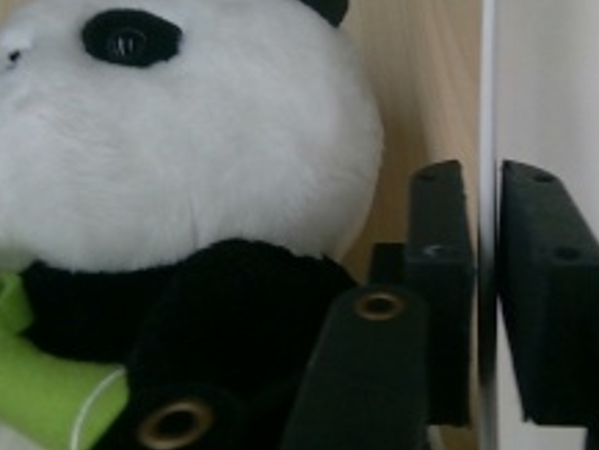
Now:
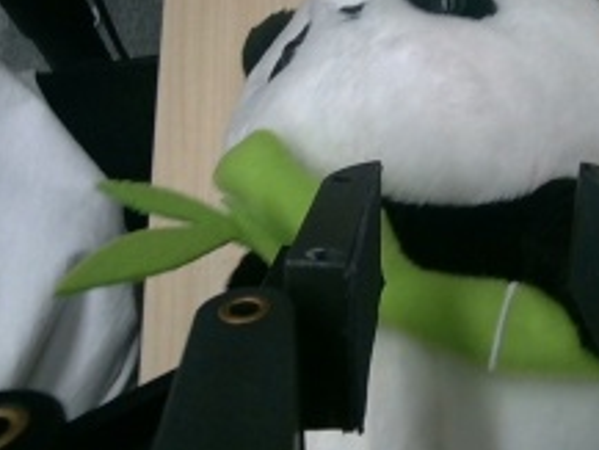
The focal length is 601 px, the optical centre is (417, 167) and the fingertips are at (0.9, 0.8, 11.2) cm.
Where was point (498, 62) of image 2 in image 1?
[146, 120]
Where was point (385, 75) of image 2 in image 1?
[9, 143]
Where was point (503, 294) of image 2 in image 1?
[97, 384]
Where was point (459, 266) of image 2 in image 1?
[82, 347]
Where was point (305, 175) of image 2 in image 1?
out of view
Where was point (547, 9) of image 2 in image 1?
[232, 51]
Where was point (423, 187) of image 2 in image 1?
[68, 256]
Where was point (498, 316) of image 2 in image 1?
[79, 412]
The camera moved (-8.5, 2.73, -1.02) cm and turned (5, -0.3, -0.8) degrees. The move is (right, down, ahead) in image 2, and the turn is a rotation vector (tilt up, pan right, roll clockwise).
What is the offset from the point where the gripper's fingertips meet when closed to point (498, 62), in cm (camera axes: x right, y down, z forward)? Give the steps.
Match in image 1: (146, 120)
Lens distortion: small
With the camera's turn undone = (146, 120) rotated by (-5, 0.3, 0.8) degrees = (151, 169)
Parallax in x = 151 - 498 = -347 px
Pixels from centre = 151 - 417 = -266 px
Depth = (focal length · move right - pixels from centre · move ahead) / parallax = (601 · (-8.5) - (-266) · (-1.02)) / (-347) = (-5108.5 - 271.32) / (-347) = -5379.82 / (-347) = 15.5 cm
Right of the camera = (x - centre x) · depth / focal length = (498 - 417) · 15.5 / 601 = 2.1 cm
Down from the camera = (y - centre y) · depth / focal length = (62 - 167) · 15.5 / 601 = -2.7 cm
From the fingertips = (right, down, depth) - fingertips = (2.1, -2.7, 15.5) - (0.9, 0.8, 11.2) = (1.2, -3.5, 4.3) cm
Between the fingers? no
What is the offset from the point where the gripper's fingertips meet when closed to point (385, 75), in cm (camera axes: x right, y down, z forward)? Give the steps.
Match in image 1: (9, 143)
Lens distortion: small
With the camera's turn undone = (9, 143) rotated by (-5, 0.3, 0.8) degrees = (14, 190)
Parallax in x = 14 - 385 = -371 px
Pixels from centre = 14 - 417 = -403 px
Depth = (focal length · move right - pixels from centre · move ahead) / parallax = (601 · (-8.5) - (-403) · (-1.02)) / (-371) = (-5108.5 - 411.06) / (-371) = -5519.56 / (-371) = 14.9 cm
Right of the camera = (x - centre x) · depth / focal length = (385 - 417) · 14.9 / 601 = -0.8 cm
Down from the camera = (y - centre y) · depth / focal length = (75 - 167) · 14.9 / 601 = -2.3 cm
From the fingertips = (right, down, depth) - fingertips = (-0.8, -2.3, 14.9) - (0.9, 0.8, 11.2) = (-1.7, -3.1, 3.7) cm
Between the fingers? no
